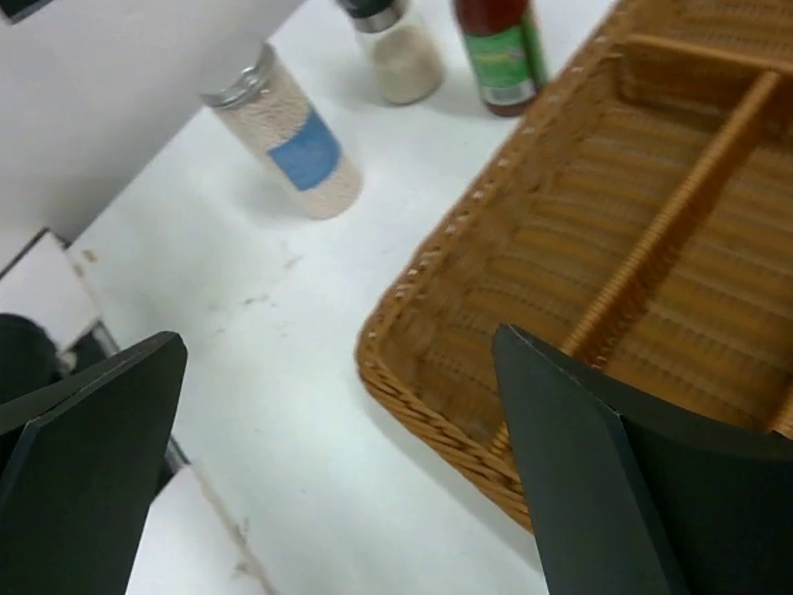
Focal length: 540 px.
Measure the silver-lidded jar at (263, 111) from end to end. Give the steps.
Physical span ≈ 15.4 cm
Edge pixels: (218, 47), (335, 213)
Apparent span = sqrt((335 - 218)^2 + (213 - 47)^2) = 203 px
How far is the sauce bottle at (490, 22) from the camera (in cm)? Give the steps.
Physical span ≈ 4.5 cm
Edge pixels: (462, 29), (530, 14)
Apparent span = sqrt((530 - 462)^2 + (29 - 14)^2) = 70 px
Distance = focal length * physical span / apparent span = 540 * 4.5 / 70 = 34.7 cm
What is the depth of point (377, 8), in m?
0.407
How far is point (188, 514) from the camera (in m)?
0.376
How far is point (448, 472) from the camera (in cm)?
31.8
